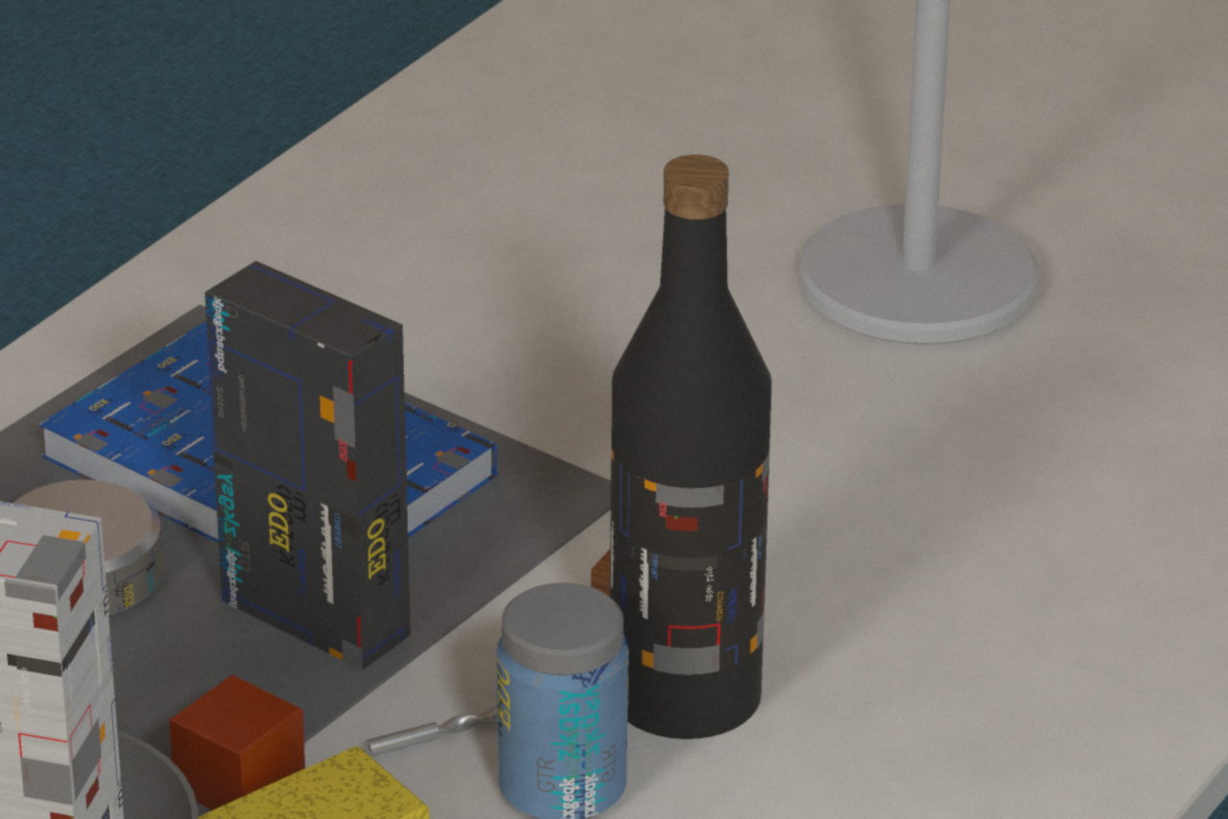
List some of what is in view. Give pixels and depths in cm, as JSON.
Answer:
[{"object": "jar", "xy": [562, 702], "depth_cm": 195.0}]

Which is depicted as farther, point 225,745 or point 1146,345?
point 1146,345

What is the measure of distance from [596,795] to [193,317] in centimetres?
50.1

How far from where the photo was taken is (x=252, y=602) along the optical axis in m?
2.12

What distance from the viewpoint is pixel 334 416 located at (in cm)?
201.5

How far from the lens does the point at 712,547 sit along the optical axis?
1989 millimetres

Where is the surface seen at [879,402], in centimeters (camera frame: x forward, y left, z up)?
(230.3, -14.6, 0.4)

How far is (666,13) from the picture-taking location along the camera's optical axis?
8.783 ft

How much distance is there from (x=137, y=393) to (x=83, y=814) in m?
0.59

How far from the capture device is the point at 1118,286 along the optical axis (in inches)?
94.70

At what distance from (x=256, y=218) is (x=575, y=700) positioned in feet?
1.97

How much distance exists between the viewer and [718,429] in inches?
76.84

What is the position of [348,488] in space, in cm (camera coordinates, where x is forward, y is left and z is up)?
(203.2, 12.9, -3.9)

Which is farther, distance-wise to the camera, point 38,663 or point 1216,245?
point 1216,245

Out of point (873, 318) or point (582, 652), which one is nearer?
point (582, 652)

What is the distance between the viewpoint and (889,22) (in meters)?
2.67

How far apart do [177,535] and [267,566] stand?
102 mm

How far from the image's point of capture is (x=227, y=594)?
2.13 m
